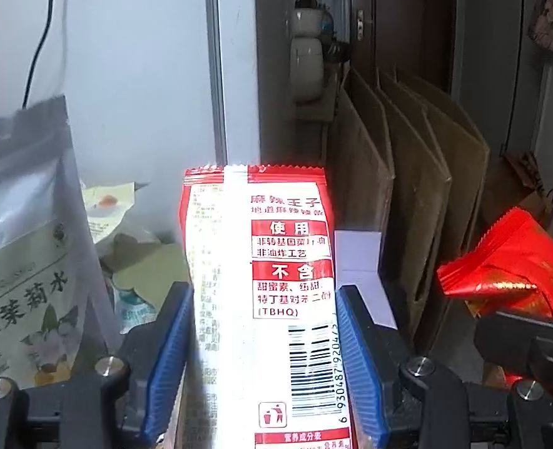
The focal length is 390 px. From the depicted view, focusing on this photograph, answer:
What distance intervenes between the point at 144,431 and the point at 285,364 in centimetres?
5.0

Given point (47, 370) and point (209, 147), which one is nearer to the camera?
point (47, 370)

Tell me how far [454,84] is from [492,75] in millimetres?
553

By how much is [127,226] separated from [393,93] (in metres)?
0.764

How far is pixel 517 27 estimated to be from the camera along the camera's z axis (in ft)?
6.125

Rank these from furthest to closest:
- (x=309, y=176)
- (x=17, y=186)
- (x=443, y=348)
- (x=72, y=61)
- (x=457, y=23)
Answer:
(x=457, y=23) > (x=443, y=348) > (x=72, y=61) > (x=17, y=186) > (x=309, y=176)

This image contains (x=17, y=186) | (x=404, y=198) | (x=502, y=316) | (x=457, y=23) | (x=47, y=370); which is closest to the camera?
(x=502, y=316)

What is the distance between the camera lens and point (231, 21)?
0.376m

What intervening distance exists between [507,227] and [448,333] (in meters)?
1.390

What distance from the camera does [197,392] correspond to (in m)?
0.100

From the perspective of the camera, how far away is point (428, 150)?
0.531m

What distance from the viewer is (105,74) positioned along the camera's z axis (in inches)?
16.78

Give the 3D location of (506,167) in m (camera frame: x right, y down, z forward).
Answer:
(1.074, -0.241, 1.549)

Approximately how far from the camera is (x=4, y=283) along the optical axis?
0.177 meters

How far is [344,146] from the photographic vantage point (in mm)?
824

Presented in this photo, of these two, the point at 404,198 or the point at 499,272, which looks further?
the point at 404,198

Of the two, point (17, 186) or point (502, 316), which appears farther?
point (17, 186)

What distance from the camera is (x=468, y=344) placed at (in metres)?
1.251

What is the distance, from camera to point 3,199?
0.174m

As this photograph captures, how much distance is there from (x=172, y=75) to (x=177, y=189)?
15.2 centimetres

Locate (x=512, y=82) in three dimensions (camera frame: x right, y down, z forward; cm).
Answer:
(156.0, -89.0, 204.5)

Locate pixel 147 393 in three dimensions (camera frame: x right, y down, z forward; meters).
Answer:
(-0.026, 0.036, 0.072)
